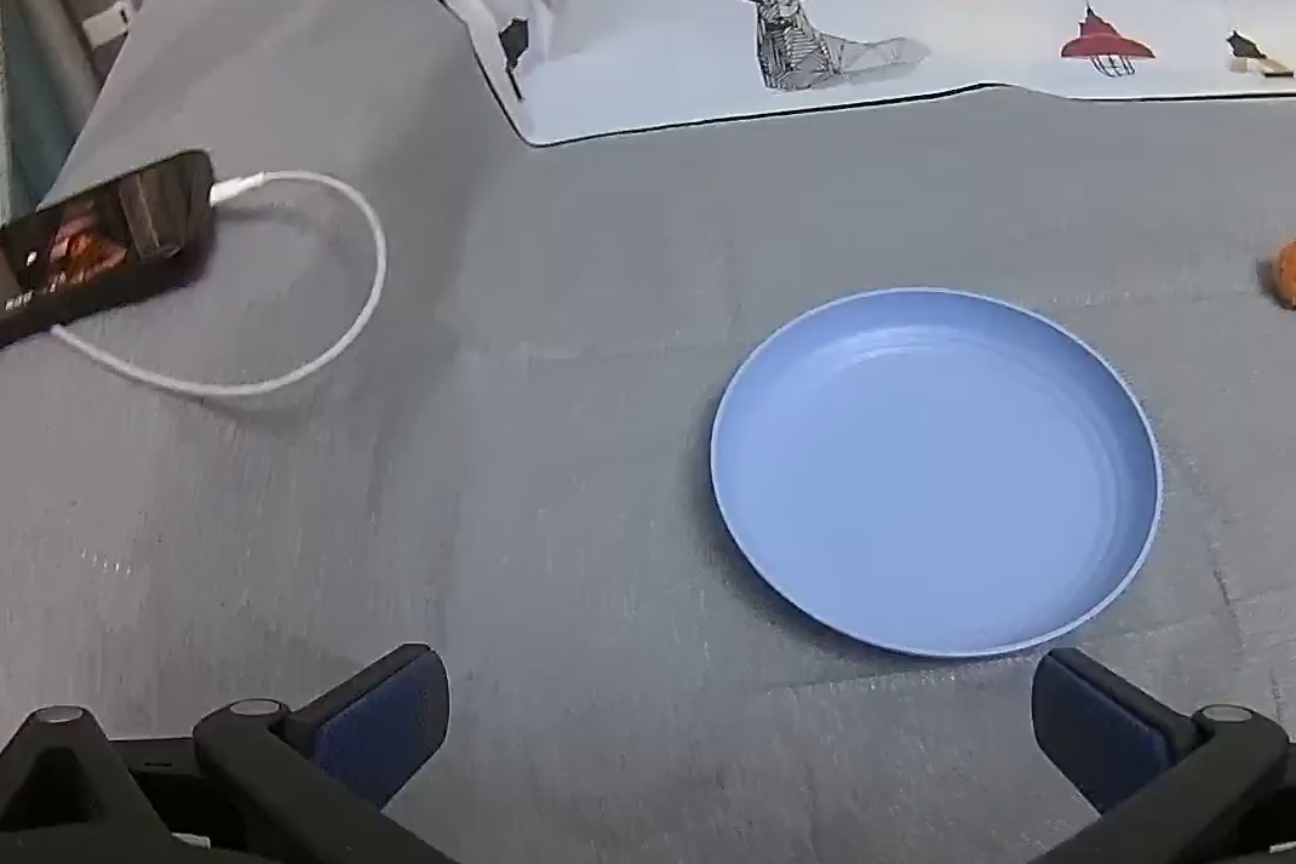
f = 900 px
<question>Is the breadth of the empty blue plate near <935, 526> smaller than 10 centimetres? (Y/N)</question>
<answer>N</answer>
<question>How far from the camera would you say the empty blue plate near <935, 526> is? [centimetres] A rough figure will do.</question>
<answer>38 centimetres</answer>
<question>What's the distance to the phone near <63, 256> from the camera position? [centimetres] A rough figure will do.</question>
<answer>27 centimetres</answer>
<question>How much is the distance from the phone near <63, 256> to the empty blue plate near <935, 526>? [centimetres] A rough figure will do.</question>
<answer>38 centimetres</answer>
